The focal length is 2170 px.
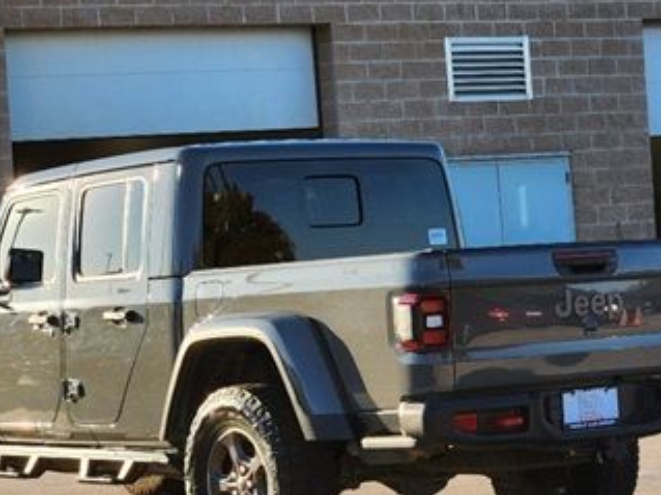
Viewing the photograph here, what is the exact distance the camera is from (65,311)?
11.3 metres

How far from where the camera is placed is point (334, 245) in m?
11.1

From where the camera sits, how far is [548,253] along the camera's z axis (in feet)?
31.7

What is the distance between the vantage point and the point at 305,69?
84.7 ft

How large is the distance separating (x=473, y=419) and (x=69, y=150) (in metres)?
19.3

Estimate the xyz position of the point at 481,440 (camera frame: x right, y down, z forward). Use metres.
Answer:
(0.65, 0.83, 9.33)

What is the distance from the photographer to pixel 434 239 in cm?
1151

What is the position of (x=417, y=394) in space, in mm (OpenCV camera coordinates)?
(374, 632, 9323)

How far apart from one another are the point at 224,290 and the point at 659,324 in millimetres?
2027

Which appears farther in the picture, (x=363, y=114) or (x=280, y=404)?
(x=363, y=114)

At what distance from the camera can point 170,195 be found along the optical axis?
1066 cm

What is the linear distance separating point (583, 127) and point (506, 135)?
1135 millimetres

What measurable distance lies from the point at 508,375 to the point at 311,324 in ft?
3.03

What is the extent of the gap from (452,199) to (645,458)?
385cm

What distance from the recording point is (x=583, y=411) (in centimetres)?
970

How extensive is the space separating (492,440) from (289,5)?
1639cm

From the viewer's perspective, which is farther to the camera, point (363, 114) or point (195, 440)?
point (363, 114)

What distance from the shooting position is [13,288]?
11.8 m

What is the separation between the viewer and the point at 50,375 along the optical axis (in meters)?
11.5

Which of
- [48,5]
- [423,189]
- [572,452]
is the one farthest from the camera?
[48,5]

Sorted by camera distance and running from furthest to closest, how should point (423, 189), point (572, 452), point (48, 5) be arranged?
1. point (48, 5)
2. point (423, 189)
3. point (572, 452)

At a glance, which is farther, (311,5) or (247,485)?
(311,5)

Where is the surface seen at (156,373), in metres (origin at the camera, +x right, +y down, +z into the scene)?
(-0.85, 0.62, 10.65)
